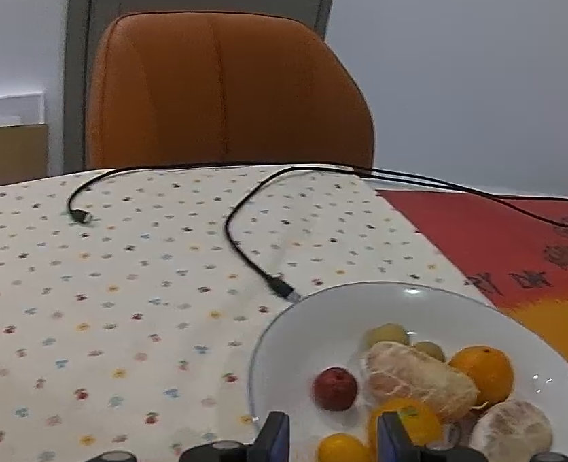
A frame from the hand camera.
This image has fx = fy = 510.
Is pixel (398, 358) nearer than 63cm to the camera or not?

yep

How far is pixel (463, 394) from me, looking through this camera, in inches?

The camera is 10.1in from pixel (463, 394).

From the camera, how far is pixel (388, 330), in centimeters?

30.5cm, roughly.

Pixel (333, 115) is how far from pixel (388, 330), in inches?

21.2in or so.

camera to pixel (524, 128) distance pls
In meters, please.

I'd estimate 0.973m.

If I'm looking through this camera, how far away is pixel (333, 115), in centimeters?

About 78.5cm from the camera.

